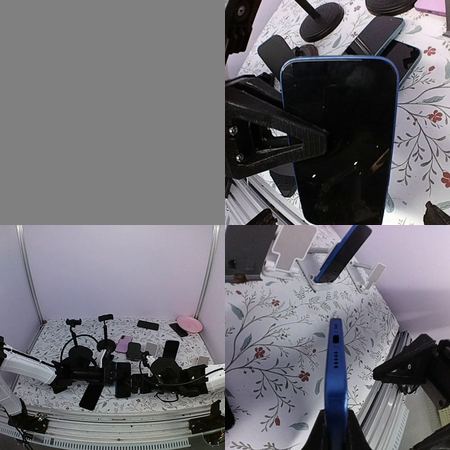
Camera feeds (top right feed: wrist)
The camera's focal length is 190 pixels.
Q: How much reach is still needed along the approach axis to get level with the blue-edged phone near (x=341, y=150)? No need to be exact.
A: 4 cm
